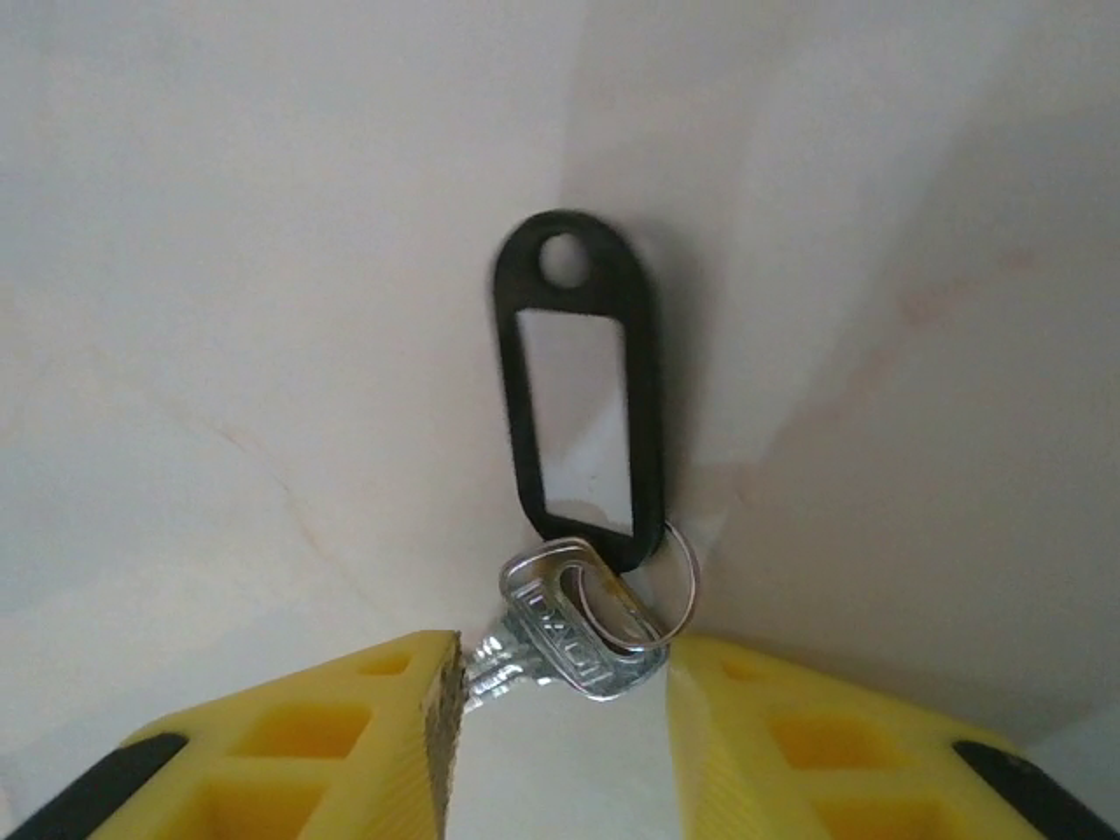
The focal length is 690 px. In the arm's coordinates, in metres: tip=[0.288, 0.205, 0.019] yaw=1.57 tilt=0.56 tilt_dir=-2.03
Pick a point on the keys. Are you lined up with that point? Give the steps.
Keys: pixel (564, 634)
Spot straight below the gripper: (581, 650)
Gap right in the picture ≈ -0.003 m
Gap up in the picture ≈ 0.002 m
Picture right, in the arm's axes = (cos(yaw), sin(yaw)) = (cos(1.57), sin(1.57)) = (0.001, 1.000)
Picture up, in the arm's axes = (-sin(yaw), cos(yaw)) = (-1.000, 0.001)
Move = gap right * picture right + gap up * picture up = -0.003 * (0.001, 1.000) + 0.002 * (-1.000, 0.001) = (-0.002, -0.003) m
New position = tip + move = (0.288, 0.205) + (-0.002, -0.003) = (0.286, 0.202) m
Length of the move = sqrt((-0.002)^2 + (-0.003)^2) = 0.004 m
Lined up (within 0.02 m)? 0.004 < 0.02, so yes
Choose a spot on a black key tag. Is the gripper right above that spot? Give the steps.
Black key tag: pixel (578, 394)
Spot straight below the gripper: (581, 650)
Gap right in the picture ≈ -0.003 m
Gap up in the picture ≈ 0.036 m
Picture right, in the arm's axes = (cos(yaw), sin(yaw)) = (cos(1.57), sin(1.57)) = (0.001, 1.000)
Picture up, in the arm's axes = (-sin(yaw), cos(yaw)) = (-1.000, 0.001)
Move = gap right * picture right + gap up * picture up = -0.003 * (0.001, 1.000) + 0.036 * (-1.000, 0.001) = (-0.036, -0.003) m
New position = tip + move = (0.288, 0.205) + (-0.036, -0.003) = (0.252, 0.202) m
Length of the move = sqrt((-0.036)^2 + (-0.003)^2) = 0.036 m
Lined up (within 0.02 m)? 0.036 >= 0.02, so no
